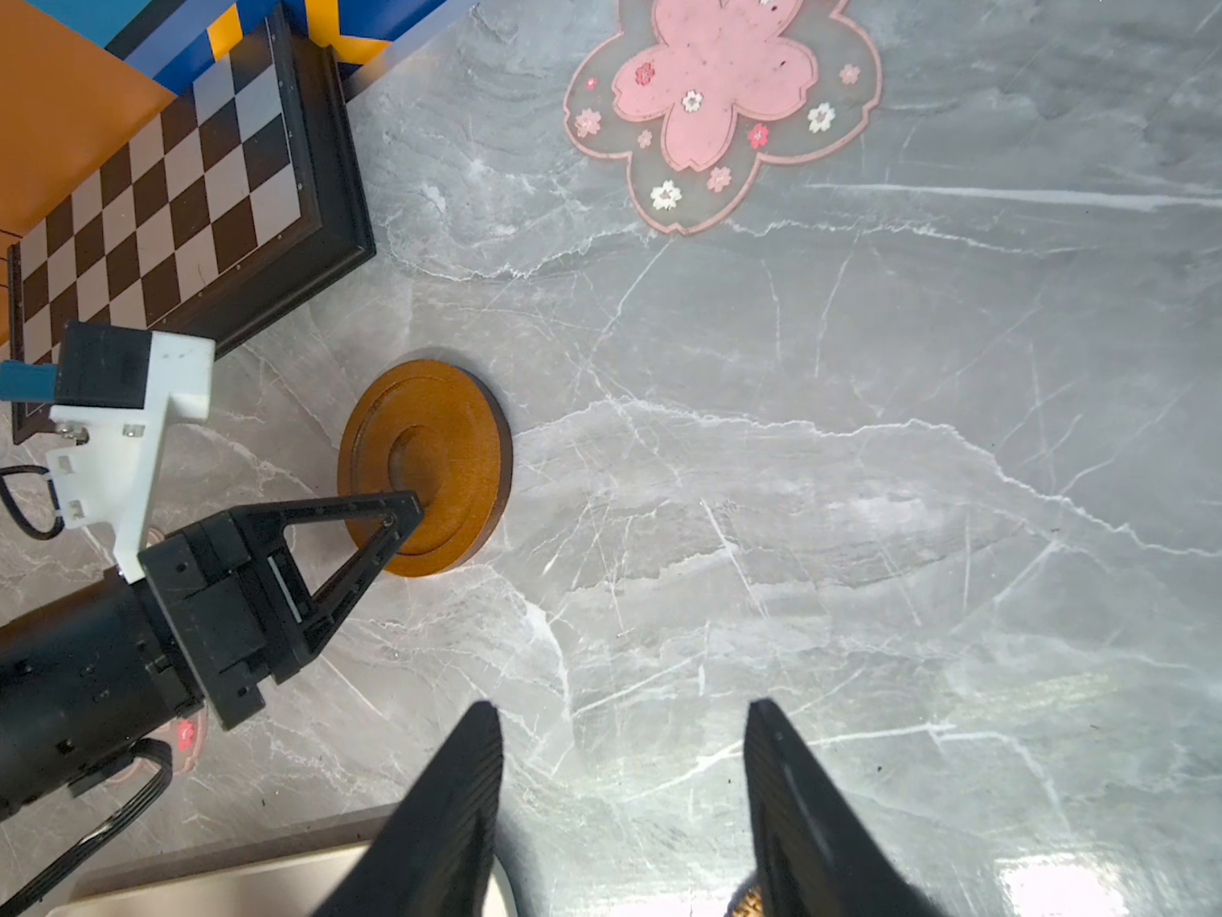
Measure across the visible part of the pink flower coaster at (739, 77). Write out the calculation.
Actual size: about 15.5 cm
Edge pixels: (567, 92), (879, 92)
Apparent size = 879 - 567 = 312 px
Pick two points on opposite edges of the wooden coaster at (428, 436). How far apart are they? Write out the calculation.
Actual size: about 10.9 cm
Edge pixels: (377, 380), (479, 548)
Apparent size = sqrt((479 - 377)^2 + (548 - 380)^2) = 197 px
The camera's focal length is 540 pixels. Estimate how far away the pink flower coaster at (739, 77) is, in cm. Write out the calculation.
Distance from the camera = focal length * actual size / apparent size = 540 * 15.5 / 312 = 26.8 cm
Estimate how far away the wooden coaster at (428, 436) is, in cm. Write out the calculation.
Distance from the camera = focal length * actual size / apparent size = 540 * 10.9 / 197 = 29.9 cm
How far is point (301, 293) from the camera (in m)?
0.348
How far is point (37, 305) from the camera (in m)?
0.406
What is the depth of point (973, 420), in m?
0.207
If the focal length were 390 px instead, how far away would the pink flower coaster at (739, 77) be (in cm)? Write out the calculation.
Distance from the camera = focal length * actual size / apparent size = 390 * 15.5 / 312 = 19.4 cm
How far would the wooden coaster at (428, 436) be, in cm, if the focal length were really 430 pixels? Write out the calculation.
Distance from the camera = focal length * actual size / apparent size = 430 * 10.9 / 197 = 23.8 cm
